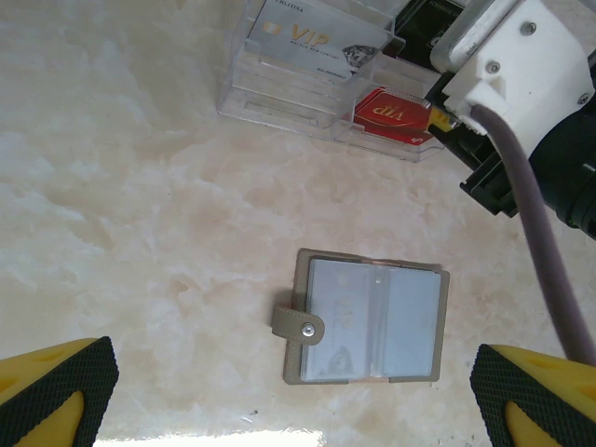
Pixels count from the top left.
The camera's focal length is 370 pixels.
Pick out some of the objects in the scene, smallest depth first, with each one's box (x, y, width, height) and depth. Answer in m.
1. silver VIP card: [249, 0, 139, 81]; 0.267 m
2. clear acrylic card rack: [218, 0, 224, 162]; 0.296 m
3. silver VIP card: [301, 259, 72, 122]; 0.297 m
4. gray card holder wallet: [272, 249, 177, 136]; 0.299 m
5. red VIP card: [354, 88, 78, 57]; 0.299 m

